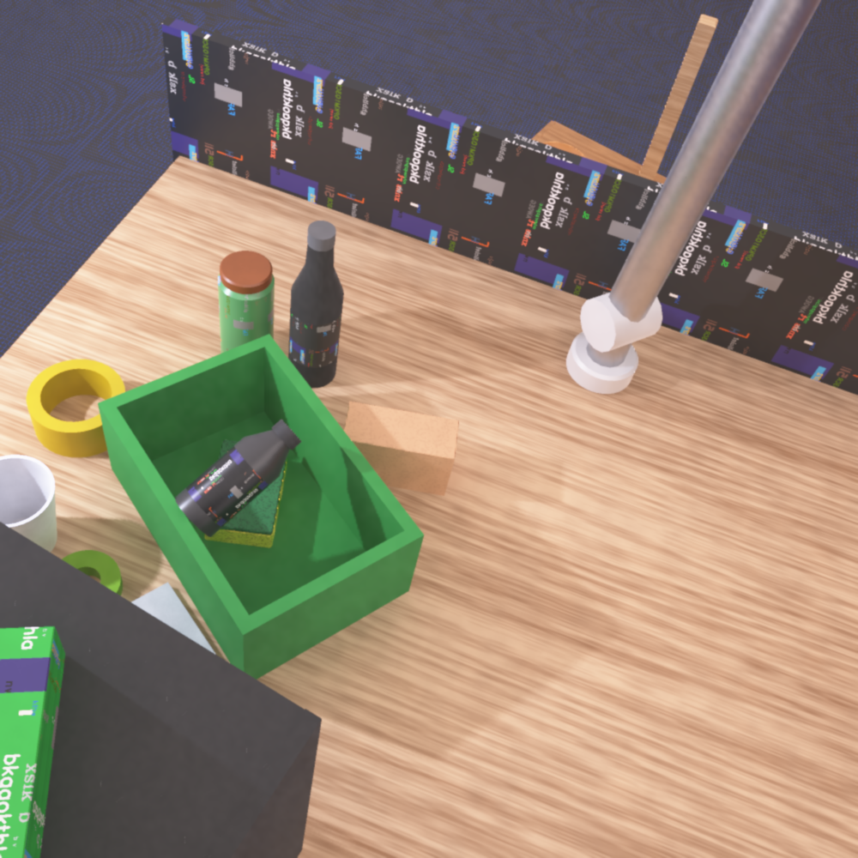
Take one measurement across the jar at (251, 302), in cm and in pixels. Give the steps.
Physical span ≈ 6.2 cm
Edge pixels: (219, 302), (274, 302)
Apparent span = 274 - 219 = 55 px
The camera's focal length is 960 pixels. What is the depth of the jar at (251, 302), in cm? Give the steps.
Depth = focal length × physical span / apparent span = 960 × 6.2 / 55 = 108.2 cm
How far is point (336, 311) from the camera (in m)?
1.09
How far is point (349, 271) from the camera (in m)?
1.32
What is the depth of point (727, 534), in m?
1.14
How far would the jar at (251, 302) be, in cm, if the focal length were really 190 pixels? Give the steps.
Depth = focal length × physical span / apparent span = 190 × 6.2 / 55 = 21.4 cm
